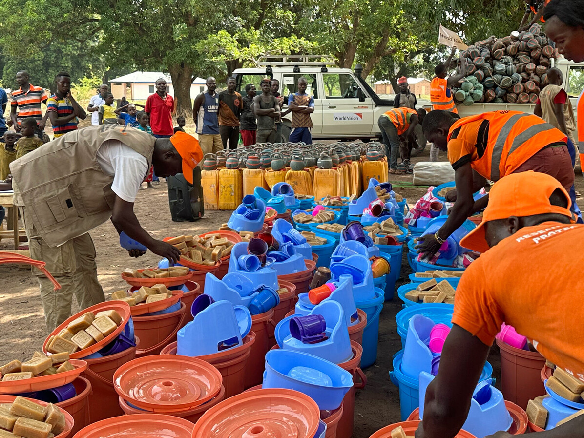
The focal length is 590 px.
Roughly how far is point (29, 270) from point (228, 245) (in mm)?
2805

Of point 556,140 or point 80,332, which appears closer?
point 80,332

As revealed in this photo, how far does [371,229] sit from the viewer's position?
4.99 m

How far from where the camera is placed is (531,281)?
132 cm

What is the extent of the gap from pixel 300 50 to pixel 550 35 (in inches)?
694

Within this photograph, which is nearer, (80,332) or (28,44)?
(80,332)

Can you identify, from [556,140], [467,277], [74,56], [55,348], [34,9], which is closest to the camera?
[467,277]

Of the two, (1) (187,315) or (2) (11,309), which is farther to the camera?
(2) (11,309)

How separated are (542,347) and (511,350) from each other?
1587 mm

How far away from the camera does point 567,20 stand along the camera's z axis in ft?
8.71

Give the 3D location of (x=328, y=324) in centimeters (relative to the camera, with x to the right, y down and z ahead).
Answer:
(19, 53, 299)

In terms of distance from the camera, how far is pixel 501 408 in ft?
7.86

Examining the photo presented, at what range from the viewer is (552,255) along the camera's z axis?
130cm

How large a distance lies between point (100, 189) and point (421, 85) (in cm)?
5008

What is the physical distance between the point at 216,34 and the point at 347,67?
15.6 ft

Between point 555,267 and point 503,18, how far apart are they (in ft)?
43.0

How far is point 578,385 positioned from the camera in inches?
94.4

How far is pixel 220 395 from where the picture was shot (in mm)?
2595

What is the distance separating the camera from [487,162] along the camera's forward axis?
3.71 m

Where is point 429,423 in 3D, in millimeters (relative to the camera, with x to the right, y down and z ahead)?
(383, 570, 1641)

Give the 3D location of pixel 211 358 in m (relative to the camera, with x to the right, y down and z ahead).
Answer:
(-0.38, 0.66, 2.83)

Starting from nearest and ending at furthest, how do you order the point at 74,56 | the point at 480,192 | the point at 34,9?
the point at 480,192
the point at 34,9
the point at 74,56

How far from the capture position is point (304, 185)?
793 centimetres
